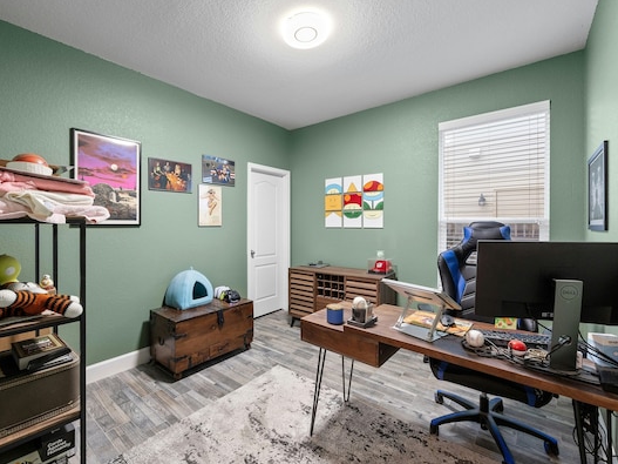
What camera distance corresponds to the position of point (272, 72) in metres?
2.85

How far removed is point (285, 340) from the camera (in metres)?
3.48

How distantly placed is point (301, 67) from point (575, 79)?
8.03ft

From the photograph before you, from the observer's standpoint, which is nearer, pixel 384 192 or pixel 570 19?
pixel 570 19

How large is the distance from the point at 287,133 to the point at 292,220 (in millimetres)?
1422

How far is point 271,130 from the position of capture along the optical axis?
433 cm

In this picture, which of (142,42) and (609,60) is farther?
(142,42)

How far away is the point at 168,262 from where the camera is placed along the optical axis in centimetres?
301

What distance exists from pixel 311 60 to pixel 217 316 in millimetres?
2606

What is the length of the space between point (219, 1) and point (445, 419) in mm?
3150

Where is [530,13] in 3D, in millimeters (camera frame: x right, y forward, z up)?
(1597, 2175, 1587)

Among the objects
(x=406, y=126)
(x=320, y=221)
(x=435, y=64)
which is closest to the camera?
(x=435, y=64)

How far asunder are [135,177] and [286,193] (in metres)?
2.32

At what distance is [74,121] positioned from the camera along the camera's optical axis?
2.32 m

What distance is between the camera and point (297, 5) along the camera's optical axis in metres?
1.97

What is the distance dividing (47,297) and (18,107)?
181cm

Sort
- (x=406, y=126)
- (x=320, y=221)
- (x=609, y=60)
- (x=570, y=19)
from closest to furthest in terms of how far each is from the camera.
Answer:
(x=609, y=60)
(x=570, y=19)
(x=406, y=126)
(x=320, y=221)

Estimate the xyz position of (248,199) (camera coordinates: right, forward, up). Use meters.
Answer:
(-0.86, 3.91, 0.46)

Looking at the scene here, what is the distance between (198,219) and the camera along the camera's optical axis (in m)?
3.30

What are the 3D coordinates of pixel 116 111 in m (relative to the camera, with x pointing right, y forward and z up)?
(-1.83, 2.58, 1.14)

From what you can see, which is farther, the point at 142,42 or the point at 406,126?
the point at 406,126

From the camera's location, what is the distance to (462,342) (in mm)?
1502

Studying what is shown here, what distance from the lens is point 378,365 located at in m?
1.58
